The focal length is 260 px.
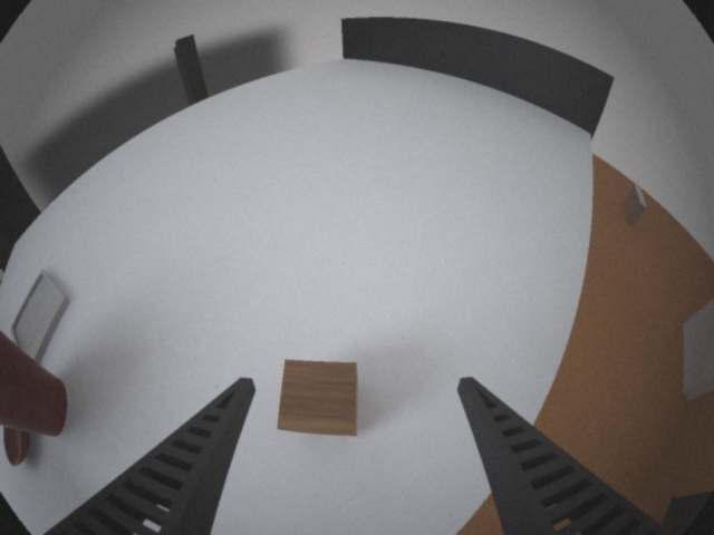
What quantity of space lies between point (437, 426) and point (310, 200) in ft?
0.71

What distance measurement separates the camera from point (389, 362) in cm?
15.1

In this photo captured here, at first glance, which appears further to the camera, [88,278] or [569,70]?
[569,70]

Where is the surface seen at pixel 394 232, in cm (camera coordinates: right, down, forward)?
(3.1, -2.9, 21.7)

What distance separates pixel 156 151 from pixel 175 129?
113 mm

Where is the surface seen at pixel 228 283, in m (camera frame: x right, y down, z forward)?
(-0.101, 0.013, 0.189)

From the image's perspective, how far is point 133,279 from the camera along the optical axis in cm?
19.3

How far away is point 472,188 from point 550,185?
0.14m

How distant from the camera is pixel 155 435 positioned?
113 mm

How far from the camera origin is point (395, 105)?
42.8cm

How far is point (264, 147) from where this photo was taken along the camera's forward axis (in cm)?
32.9

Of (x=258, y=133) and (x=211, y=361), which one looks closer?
(x=211, y=361)

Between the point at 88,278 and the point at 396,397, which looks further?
the point at 88,278

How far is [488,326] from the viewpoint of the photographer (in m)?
0.16

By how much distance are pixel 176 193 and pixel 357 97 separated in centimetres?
39.5

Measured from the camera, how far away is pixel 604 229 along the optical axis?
1424 mm

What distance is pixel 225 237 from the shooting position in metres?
0.22
